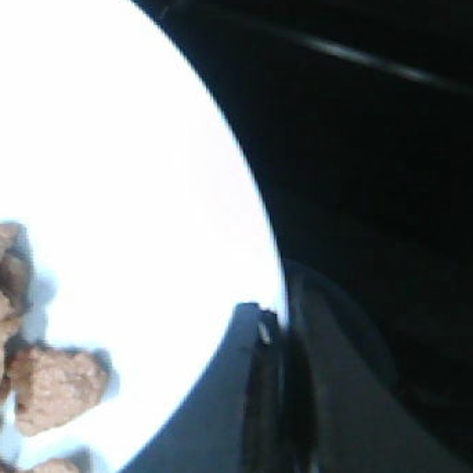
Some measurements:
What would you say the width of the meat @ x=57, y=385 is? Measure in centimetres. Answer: 1.9
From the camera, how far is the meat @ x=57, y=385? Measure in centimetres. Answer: 13.5
